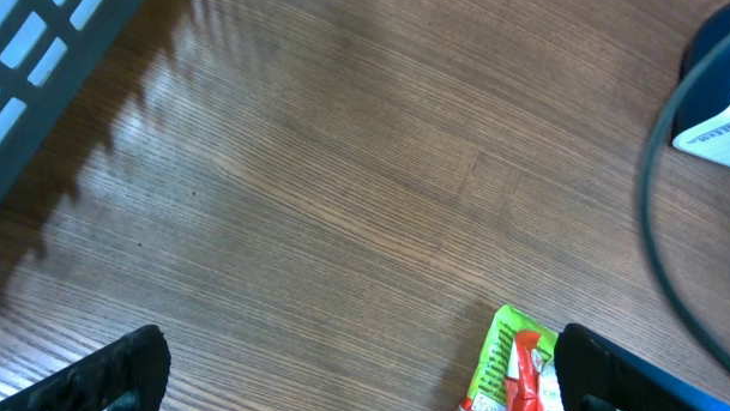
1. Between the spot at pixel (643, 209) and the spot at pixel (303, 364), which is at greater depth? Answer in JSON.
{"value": "spot at pixel (643, 209)"}
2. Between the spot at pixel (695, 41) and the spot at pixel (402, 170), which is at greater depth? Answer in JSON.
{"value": "spot at pixel (695, 41)"}
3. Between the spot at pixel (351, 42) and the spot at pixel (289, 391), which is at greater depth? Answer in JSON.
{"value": "spot at pixel (351, 42)"}
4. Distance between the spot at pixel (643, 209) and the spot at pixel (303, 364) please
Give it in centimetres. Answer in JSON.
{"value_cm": 28.6}
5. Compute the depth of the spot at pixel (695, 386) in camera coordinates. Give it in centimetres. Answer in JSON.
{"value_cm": 29.9}
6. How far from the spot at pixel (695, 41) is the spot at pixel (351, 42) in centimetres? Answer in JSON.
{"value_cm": 28.7}
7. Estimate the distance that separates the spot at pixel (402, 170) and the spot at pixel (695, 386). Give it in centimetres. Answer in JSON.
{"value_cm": 28.6}
